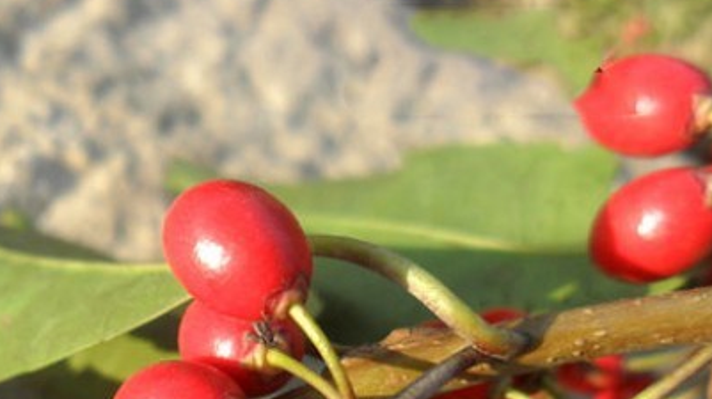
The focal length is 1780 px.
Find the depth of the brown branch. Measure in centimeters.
About 12.1 cm
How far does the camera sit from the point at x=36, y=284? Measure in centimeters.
About 14.3 cm
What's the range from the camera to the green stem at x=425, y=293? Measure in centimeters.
About 11.3 cm
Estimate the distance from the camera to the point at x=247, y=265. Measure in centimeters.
About 11.0 cm
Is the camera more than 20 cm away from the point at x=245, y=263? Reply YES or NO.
NO
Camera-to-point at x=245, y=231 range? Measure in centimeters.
About 11.1 cm
